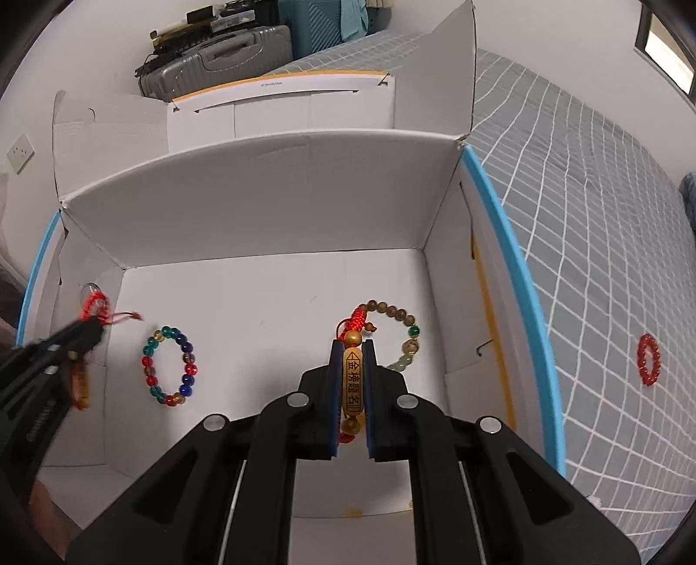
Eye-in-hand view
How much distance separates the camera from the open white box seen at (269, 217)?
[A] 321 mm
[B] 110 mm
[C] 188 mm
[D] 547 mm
[C] 188 mm
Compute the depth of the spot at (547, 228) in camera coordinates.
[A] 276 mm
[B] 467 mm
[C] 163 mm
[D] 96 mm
[A] 276 mm
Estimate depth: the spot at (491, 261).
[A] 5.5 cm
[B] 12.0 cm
[B] 12.0 cm
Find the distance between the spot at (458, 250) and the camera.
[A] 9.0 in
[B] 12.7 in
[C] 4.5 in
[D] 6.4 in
[D] 6.4 in
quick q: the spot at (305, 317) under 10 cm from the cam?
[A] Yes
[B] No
[B] No
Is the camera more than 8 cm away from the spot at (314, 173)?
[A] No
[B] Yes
[B] Yes
